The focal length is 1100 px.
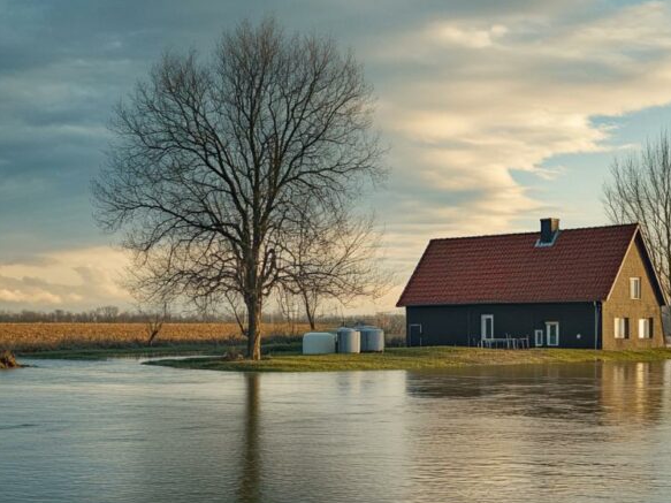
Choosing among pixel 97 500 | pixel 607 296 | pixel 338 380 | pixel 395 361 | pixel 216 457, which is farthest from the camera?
pixel 607 296

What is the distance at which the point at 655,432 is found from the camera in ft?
58.9

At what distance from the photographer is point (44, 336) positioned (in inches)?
3082

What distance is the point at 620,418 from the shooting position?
2066cm

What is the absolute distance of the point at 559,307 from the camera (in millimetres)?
60740

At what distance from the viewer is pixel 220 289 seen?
45.5 m

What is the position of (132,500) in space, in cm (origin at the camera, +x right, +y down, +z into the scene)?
(-206, 254, 1138)

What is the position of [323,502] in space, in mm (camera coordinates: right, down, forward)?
(-112, 2521, 11079)

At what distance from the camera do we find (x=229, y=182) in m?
47.1

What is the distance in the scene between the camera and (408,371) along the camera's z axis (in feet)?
138

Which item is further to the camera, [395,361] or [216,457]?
[395,361]

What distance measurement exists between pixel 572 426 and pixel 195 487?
8.87 m

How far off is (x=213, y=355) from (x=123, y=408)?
108 feet

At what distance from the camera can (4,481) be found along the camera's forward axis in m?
12.7

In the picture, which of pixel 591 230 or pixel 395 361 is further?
pixel 591 230

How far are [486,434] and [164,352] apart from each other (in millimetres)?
44894

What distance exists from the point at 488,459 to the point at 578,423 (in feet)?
19.2

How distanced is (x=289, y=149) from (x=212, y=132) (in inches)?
130

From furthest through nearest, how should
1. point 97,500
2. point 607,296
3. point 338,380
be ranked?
1. point 607,296
2. point 338,380
3. point 97,500

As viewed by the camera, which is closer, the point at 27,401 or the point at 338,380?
the point at 27,401

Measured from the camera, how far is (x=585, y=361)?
52716 mm

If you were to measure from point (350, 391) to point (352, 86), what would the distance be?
21872 mm

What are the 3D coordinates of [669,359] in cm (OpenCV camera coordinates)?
(1839, 596, 5980)
